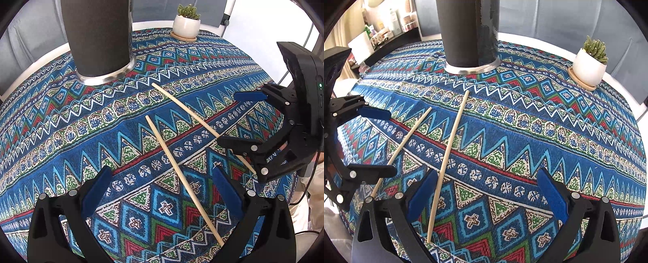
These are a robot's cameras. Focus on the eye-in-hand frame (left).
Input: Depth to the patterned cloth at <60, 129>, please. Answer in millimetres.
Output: 126 millimetres
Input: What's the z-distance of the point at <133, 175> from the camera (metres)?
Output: 0.117 metres
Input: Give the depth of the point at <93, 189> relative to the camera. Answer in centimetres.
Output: 7.4 centimetres
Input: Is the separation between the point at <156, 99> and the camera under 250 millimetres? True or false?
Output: true
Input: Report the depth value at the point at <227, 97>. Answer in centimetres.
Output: 18.8 centimetres
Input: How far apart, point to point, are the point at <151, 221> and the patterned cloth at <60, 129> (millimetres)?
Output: 156 millimetres
